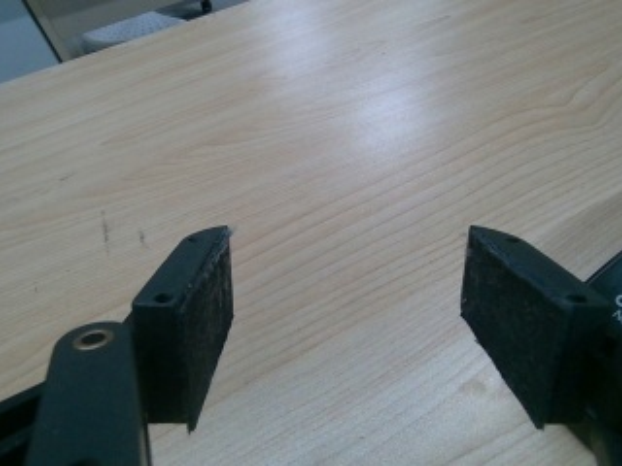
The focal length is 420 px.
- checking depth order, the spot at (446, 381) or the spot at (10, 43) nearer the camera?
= spot at (446, 381)
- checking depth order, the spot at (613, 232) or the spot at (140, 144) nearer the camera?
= spot at (613, 232)
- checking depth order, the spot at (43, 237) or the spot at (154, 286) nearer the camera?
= spot at (154, 286)
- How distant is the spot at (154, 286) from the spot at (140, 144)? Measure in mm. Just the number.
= 272
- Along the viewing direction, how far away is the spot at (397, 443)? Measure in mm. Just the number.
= 163
